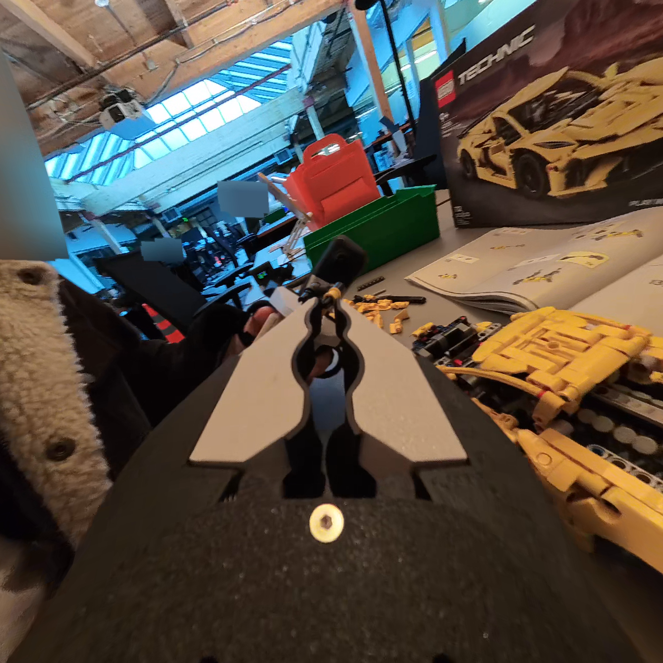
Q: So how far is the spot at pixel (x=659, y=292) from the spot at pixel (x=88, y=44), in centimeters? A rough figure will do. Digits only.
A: 559
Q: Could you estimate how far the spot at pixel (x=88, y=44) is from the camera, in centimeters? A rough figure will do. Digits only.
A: 333
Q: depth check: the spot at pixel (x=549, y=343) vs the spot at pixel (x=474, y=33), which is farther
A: spot at pixel (x=474, y=33)
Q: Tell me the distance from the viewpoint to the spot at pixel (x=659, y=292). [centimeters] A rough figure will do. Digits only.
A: 21
